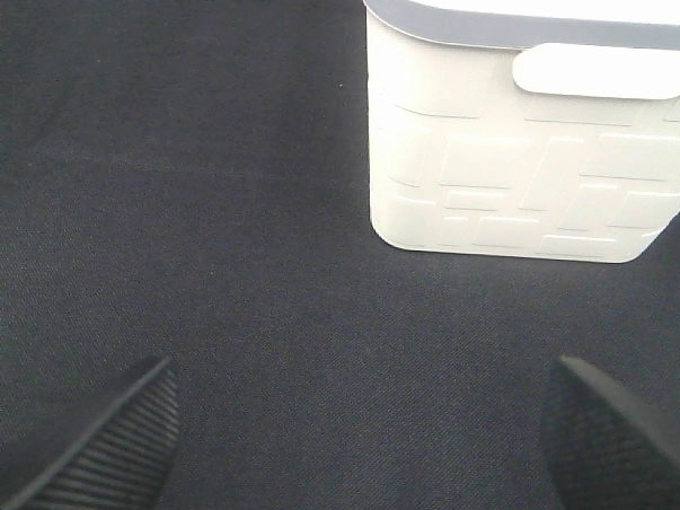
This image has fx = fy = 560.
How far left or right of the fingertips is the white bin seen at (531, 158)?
Right by 10.4 cm.

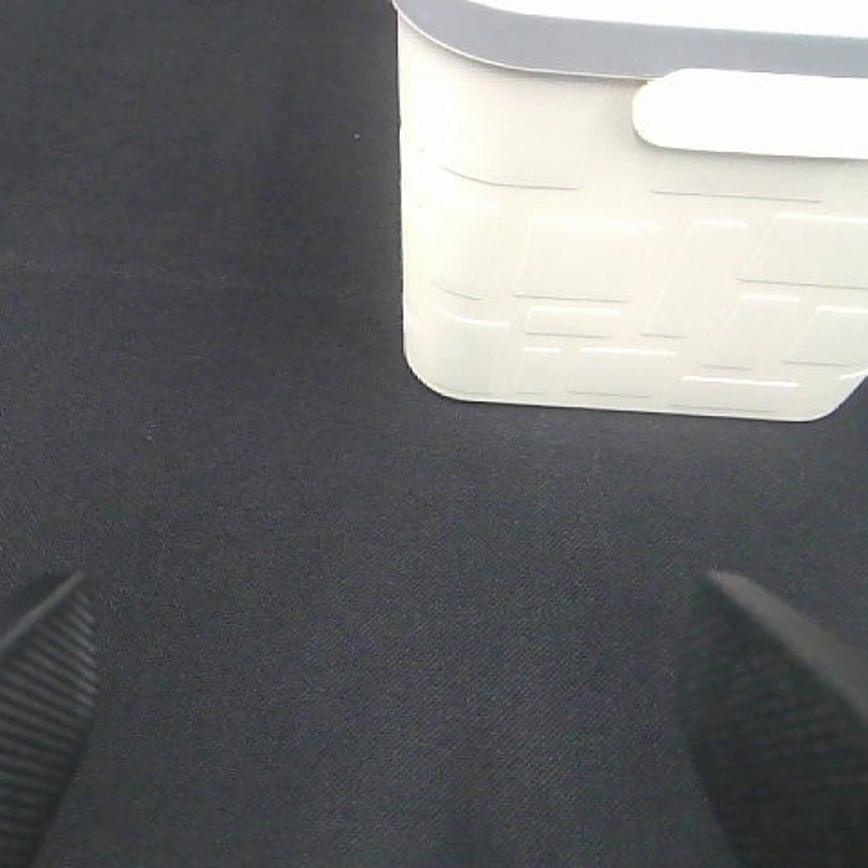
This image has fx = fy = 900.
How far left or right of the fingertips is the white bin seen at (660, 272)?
Right by 10.6 cm.

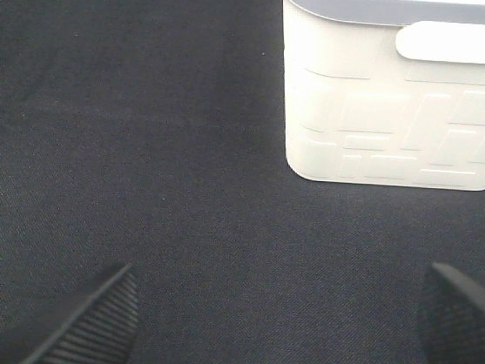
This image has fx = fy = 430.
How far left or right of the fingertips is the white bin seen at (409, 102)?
Right by 10.1 cm.

